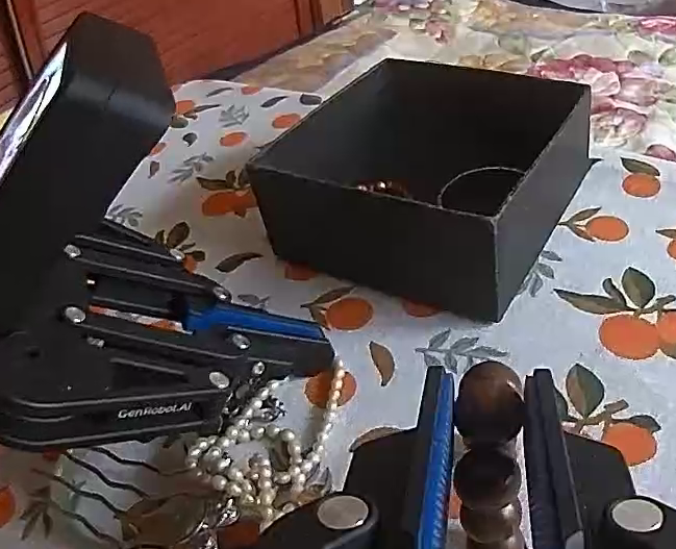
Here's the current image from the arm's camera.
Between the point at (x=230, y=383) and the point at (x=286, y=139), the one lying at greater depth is the point at (x=286, y=139).
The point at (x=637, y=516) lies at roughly 7cm from the camera.
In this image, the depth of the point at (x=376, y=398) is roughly 25cm.
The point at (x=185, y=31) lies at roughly 118cm from the camera.
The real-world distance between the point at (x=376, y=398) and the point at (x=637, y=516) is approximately 18cm.
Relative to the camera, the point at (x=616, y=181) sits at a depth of 33cm.
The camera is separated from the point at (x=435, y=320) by 28cm.
